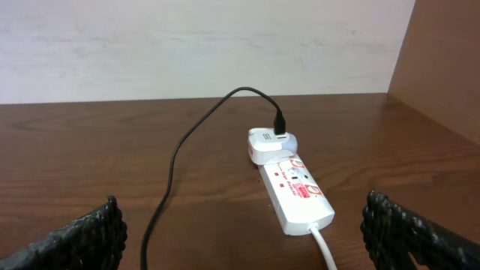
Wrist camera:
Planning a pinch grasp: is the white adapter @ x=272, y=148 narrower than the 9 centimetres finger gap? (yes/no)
yes
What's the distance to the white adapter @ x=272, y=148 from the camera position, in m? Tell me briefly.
The white adapter @ x=272, y=148 sits 0.341 metres from the camera.
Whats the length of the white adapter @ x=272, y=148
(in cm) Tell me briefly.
The estimated length of the white adapter @ x=272, y=148 is 7.0 centimetres.
